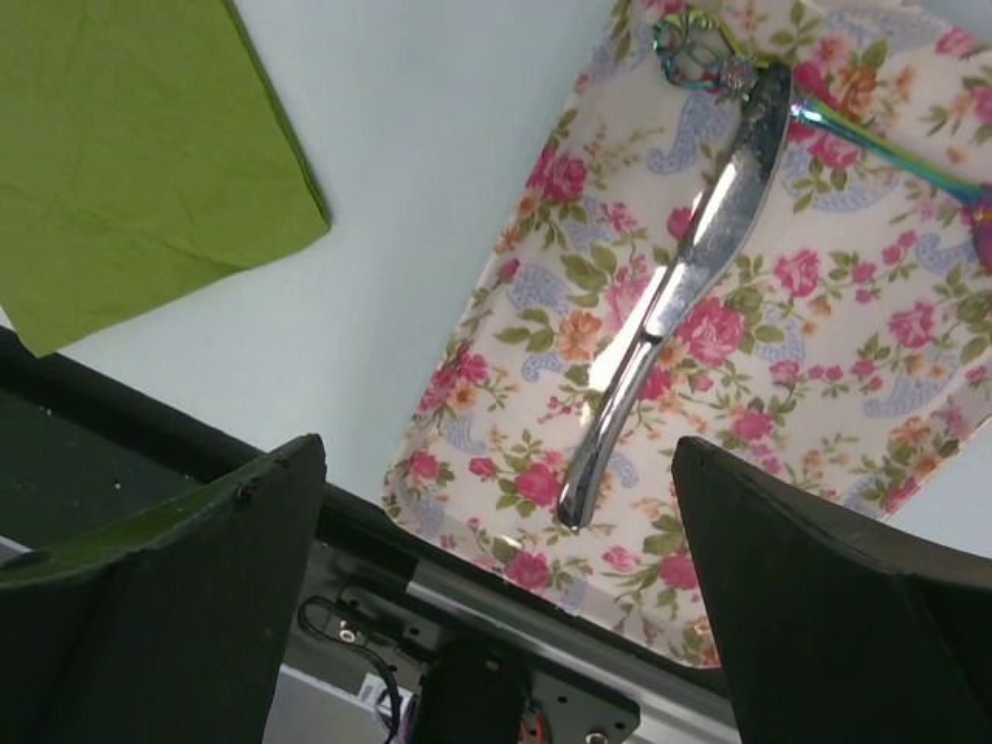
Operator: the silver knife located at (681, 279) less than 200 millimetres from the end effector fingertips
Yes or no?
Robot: Yes
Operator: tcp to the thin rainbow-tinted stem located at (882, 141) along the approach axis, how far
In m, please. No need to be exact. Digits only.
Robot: 0.13
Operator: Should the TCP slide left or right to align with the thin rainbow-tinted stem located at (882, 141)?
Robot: right
